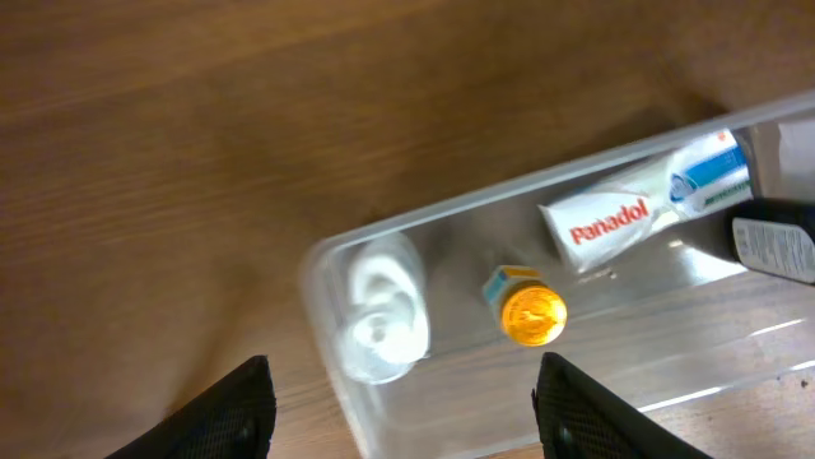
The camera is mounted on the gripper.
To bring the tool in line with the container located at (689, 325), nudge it right.
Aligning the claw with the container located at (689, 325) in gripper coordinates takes 21.1 centimeters to the right and 12.7 centimeters down.
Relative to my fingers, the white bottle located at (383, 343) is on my left.
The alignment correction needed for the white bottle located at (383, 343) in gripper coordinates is 1.1 centimeters to the left and 5.8 centimeters down.
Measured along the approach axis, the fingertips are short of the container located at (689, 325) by 17.4 centimeters.
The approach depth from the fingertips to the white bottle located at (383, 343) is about 7.7 centimeters.
